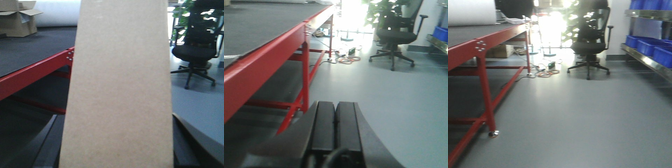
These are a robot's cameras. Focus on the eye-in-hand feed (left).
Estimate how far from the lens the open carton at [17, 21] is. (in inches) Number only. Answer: 65.2
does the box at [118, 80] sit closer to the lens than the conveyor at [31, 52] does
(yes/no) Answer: Yes.
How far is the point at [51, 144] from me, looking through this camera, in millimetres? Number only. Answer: 78
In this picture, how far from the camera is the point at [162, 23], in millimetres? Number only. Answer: 89
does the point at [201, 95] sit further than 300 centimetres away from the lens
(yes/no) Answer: No.
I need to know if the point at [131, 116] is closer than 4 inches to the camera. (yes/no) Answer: Yes.
